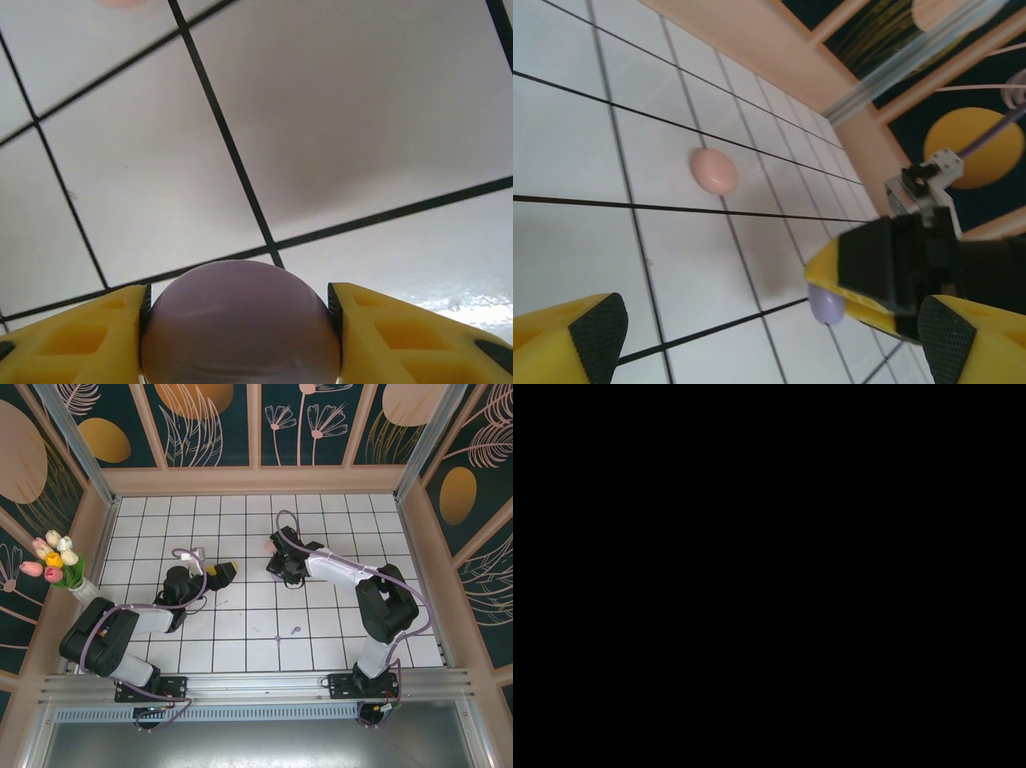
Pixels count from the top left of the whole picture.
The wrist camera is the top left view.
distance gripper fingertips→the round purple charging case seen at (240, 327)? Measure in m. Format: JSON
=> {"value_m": 0.014}
